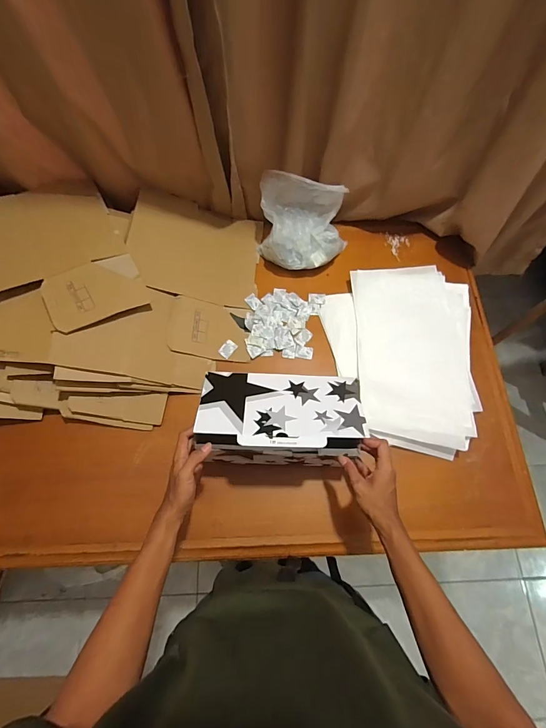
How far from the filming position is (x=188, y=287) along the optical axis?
0.819 meters

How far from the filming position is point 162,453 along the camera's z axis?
743 mm

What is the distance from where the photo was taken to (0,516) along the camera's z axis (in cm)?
69.0

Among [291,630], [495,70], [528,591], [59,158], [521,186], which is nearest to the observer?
[291,630]

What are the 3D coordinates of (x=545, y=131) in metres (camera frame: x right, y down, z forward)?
(0.457, -0.390, 0.591)

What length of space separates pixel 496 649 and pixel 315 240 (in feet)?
5.097

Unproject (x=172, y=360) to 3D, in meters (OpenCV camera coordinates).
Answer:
(-0.218, -0.007, 0.762)

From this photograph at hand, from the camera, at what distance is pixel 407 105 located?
63.3 cm

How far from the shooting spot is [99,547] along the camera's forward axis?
2.212 ft

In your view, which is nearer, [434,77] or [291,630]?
[291,630]

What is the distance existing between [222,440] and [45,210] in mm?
708

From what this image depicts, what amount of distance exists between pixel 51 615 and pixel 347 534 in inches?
52.07

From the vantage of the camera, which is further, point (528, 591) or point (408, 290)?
point (528, 591)

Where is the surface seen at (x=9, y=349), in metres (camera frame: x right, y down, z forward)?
(-0.519, -0.028, 0.695)

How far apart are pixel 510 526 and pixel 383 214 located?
2.497 ft

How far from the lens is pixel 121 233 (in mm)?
808

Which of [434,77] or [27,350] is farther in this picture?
[27,350]

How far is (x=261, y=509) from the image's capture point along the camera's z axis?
2.309 feet

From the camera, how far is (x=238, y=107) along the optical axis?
0.666 meters

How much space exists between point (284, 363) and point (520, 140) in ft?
1.964

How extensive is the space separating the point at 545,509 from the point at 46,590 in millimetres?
2004

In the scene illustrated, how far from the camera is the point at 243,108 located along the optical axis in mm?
669

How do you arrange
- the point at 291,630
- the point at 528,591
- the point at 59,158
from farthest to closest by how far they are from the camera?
the point at 528,591 > the point at 59,158 > the point at 291,630
